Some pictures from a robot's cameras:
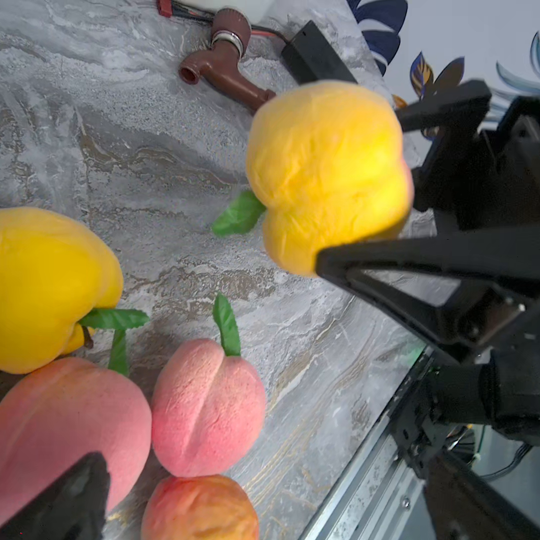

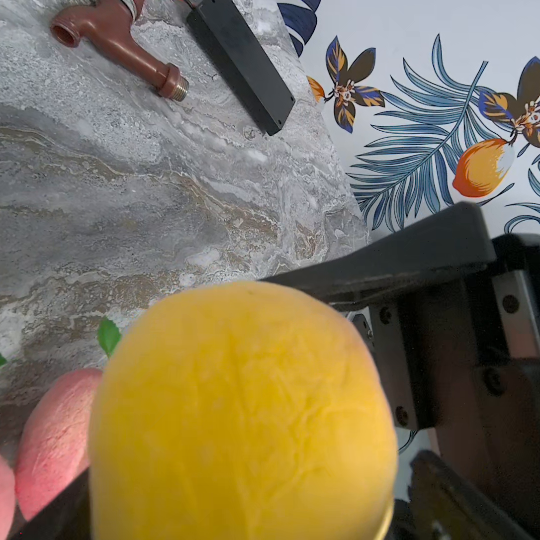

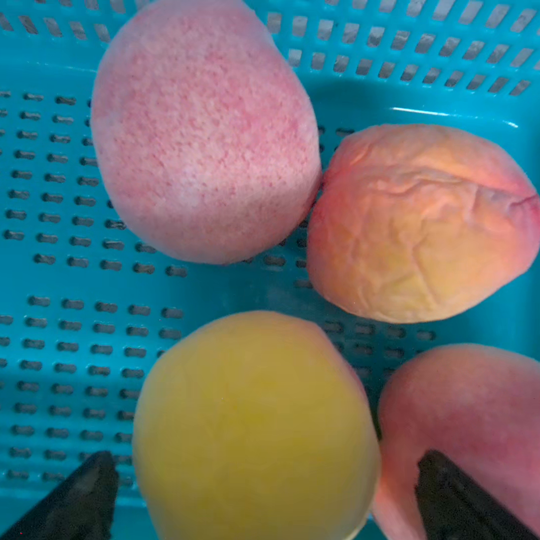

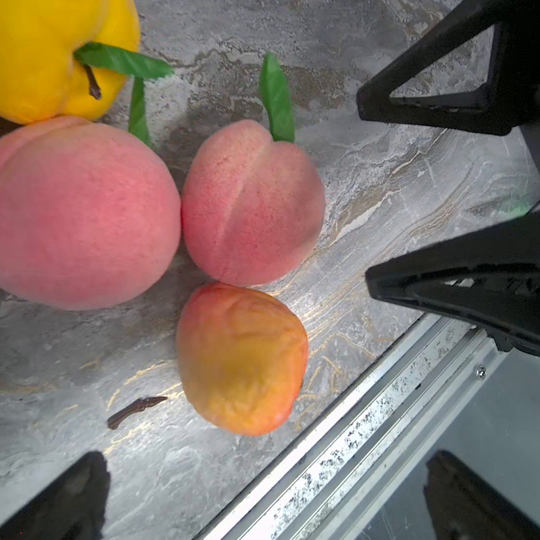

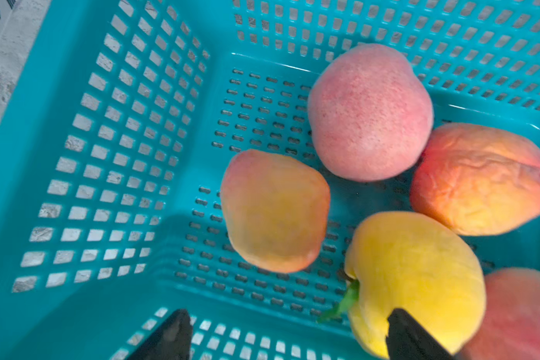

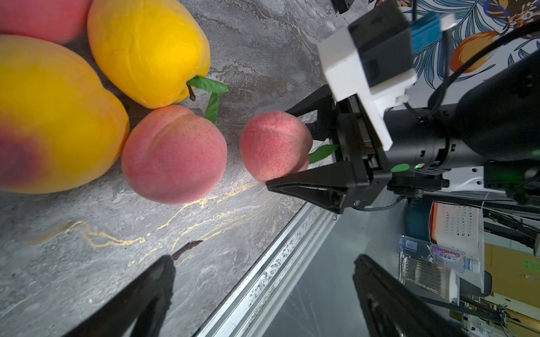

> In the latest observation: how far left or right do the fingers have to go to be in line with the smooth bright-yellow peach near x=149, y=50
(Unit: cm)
7.5 cm left
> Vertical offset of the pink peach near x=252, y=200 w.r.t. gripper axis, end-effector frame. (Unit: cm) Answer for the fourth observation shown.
5.2 cm up
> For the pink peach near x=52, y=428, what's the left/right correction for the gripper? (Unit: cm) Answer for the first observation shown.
9.6 cm left
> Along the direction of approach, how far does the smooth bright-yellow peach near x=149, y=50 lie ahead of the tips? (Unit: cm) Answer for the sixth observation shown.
Approximately 7.5 cm
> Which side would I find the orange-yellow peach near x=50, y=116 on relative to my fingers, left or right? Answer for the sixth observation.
Left
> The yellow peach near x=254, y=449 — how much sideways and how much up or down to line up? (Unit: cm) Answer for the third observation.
0.4 cm left, then 1.9 cm up
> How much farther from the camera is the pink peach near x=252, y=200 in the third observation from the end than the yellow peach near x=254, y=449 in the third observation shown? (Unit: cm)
6.5 cm
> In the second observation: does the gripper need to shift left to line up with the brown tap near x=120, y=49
Yes
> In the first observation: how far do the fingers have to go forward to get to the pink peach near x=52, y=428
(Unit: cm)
Approximately 4.2 cm
